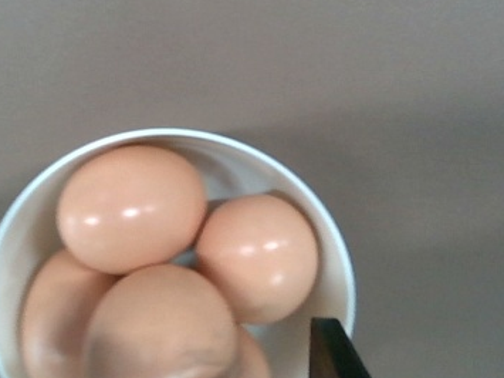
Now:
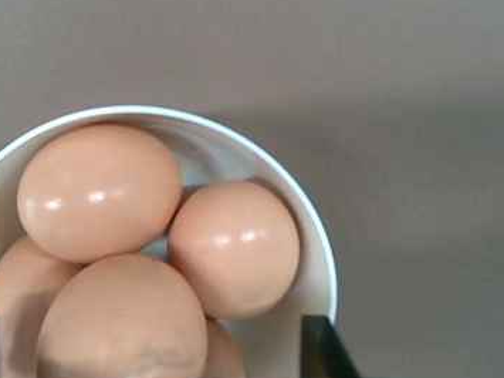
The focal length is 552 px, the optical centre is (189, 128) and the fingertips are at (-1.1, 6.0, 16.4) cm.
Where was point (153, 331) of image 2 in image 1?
[189, 333]
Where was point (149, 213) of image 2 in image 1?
[178, 227]
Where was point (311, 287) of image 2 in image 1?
[330, 292]
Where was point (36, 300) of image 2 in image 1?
[76, 309]
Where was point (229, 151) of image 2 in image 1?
[249, 167]
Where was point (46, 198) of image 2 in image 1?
[84, 215]
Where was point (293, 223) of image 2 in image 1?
[311, 232]
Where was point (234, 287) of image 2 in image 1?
[260, 293]
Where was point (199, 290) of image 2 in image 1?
[228, 296]
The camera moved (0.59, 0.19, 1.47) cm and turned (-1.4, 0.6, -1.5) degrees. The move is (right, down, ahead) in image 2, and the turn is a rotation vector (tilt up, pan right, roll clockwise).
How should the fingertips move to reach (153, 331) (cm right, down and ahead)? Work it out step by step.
Match in image 1: (189, 333)
Lens distortion: small
Without the rotation = (189, 333) rotated by (1.4, -0.6, 1.5) degrees = (178, 318)
Shift in x = 178 - 153 = 25 px
Pixels from centre = 178 - 189 = -11 px
Depth = (focal length * move right - pixels from centre * move ahead) / shift = (552 * 0.59 - (-11) * 1.47) / 25 = (325.68 - (-16.17)) / 25 = 341.85 / 25 = 13.7 cm
Right of the camera = (x - centre x) * depth / focal length = (153 - 189) * 13.7 / 552 = -0.9 cm
Down from the camera = (y - centre y) * depth / focal length = (331 - 128) * 13.7 / 552 = 5.0 cm
From the fingertips = (right, down, depth) - fingertips = (-0.9, 5.0, 13.7) - (-1.1, 6.0, 16.4) = (0.2, -1.0, -2.7) cm
Would closing now pinch that exact spot? maybe
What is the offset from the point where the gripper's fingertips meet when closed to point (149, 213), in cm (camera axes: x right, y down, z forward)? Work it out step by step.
Match in image 1: (178, 227)
Lens distortion: small
Without the rotation = (178, 227) rotated by (1.4, -0.6, 1.5) degrees = (170, 213)
Shift in x = 170 - 149 = 21 px
Pixels from centre = 170 - 189 = -19 px
Depth = (focal length * move right - pixels from centre * move ahead) / shift = (552 * 0.59 - (-19) * 1.47) / 21 = (325.68 - (-27.93)) / 21 = 353.61 / 21 = 16.8 cm
Right of the camera = (x - centre x) * depth / focal length = (149 - 189) * 16.8 / 552 = -1.2 cm
Down from the camera = (y - centre y) * depth / focal length = (213 - 128) * 16.8 / 552 = 2.6 cm
From the fingertips = (right, down, depth) - fingertips = (-1.2, 2.6, 16.8) - (-1.1, 6.0, 16.4) = (-0.1, -3.4, 0.4) cm
Would closing now pinch that exact spot? no
